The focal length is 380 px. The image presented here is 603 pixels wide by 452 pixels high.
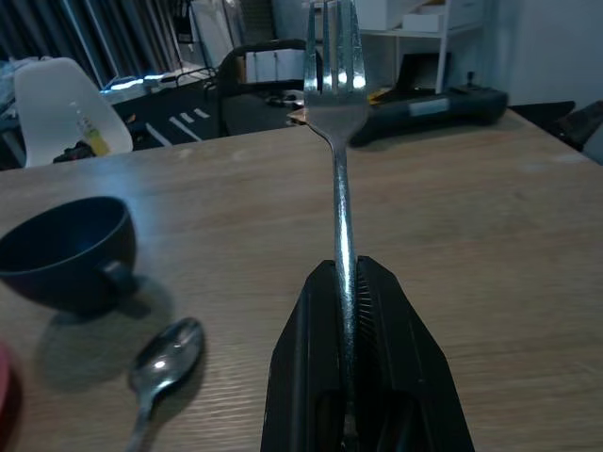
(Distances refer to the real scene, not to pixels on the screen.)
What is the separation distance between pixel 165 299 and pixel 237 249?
0.244 ft

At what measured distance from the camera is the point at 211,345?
233mm

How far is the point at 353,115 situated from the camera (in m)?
0.137

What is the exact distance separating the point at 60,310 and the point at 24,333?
0.095 feet

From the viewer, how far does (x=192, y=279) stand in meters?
0.297

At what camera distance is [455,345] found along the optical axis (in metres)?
0.214

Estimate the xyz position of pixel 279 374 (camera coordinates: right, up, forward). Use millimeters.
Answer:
(-4, -27, 68)

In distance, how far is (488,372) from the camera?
0.197 m

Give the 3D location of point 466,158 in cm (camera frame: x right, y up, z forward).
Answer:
(18.1, 7.0, 41.7)

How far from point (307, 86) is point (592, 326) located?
20.6 centimetres

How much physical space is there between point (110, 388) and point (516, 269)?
0.879 feet

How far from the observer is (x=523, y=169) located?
15.00 inches

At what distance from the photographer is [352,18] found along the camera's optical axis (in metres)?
0.155

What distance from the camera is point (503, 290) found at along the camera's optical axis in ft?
0.805

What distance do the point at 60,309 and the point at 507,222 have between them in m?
0.346

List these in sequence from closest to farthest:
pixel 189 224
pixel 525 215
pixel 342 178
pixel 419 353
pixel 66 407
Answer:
pixel 419 353 < pixel 342 178 < pixel 66 407 < pixel 525 215 < pixel 189 224

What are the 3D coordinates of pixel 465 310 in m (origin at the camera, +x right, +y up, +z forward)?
(0.102, -0.055, 0.235)

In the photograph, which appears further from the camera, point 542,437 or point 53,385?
point 53,385

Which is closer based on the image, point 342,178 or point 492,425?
point 342,178

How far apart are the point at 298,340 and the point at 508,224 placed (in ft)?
0.943

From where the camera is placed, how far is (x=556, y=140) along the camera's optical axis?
42.5 cm

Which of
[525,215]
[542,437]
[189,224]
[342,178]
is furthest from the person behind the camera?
[189,224]
